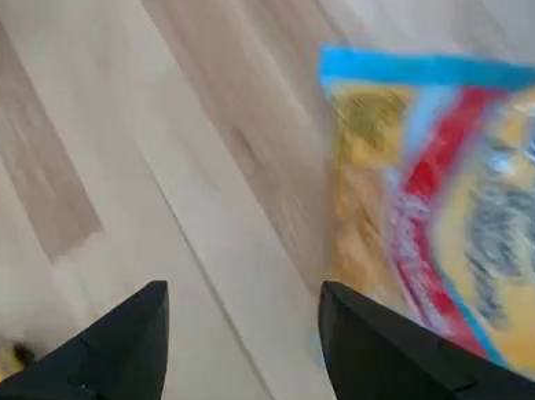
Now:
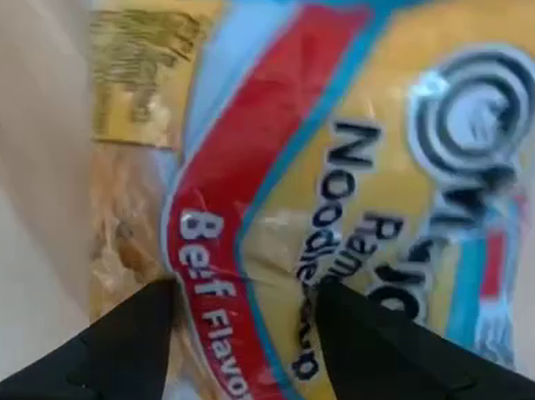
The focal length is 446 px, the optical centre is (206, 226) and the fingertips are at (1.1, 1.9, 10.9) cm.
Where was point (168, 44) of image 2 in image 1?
[385, 113]
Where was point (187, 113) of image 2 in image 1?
[403, 146]
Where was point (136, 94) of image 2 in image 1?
[367, 138]
